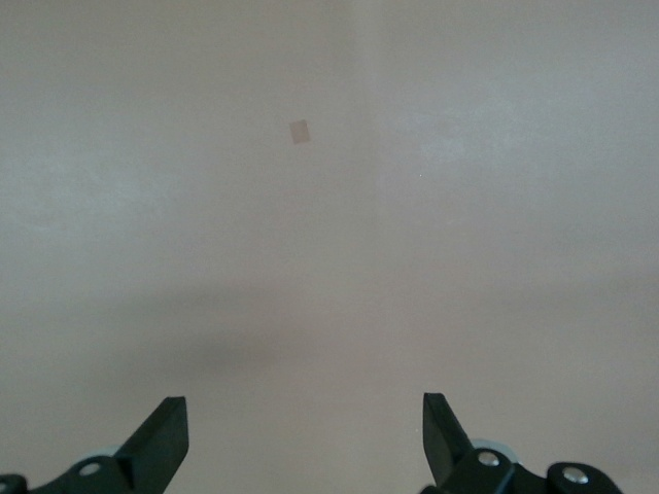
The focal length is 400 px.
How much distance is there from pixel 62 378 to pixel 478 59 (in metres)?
0.759

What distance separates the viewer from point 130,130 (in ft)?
1.815

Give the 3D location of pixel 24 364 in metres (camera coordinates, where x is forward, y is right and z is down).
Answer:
(0.593, -0.462, 0.170)

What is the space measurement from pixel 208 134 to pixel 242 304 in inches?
9.66

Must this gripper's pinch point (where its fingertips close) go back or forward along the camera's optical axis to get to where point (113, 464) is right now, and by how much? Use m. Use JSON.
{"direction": "back", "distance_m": 0.056}

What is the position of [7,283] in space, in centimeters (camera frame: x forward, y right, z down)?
(57.9, -47.5, 4.7)

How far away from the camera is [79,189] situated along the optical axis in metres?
0.563

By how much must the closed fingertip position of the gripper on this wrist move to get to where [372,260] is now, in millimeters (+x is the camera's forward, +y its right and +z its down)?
(410, 67, -49)

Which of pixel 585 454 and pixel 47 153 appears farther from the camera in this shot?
pixel 585 454

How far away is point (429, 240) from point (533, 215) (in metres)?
0.152

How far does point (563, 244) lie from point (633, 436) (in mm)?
322

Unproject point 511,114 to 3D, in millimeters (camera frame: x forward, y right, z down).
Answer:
(550, 248, -190)

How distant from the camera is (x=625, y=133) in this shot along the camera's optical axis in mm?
553

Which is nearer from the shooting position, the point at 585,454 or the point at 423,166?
the point at 423,166

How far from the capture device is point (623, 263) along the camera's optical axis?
1.885 feet

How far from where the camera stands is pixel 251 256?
57.4cm

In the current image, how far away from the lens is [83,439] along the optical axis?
1.992 ft

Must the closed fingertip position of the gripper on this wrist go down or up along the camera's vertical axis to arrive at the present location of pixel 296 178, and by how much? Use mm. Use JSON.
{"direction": "up", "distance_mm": 165}

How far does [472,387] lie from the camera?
0.597 meters

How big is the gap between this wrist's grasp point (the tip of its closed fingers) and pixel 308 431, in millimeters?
491

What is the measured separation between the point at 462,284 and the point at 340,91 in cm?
32.4

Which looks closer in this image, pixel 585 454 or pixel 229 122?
pixel 229 122

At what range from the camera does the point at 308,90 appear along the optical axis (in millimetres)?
547

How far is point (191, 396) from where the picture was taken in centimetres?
59.9

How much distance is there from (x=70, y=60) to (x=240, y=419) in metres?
0.565
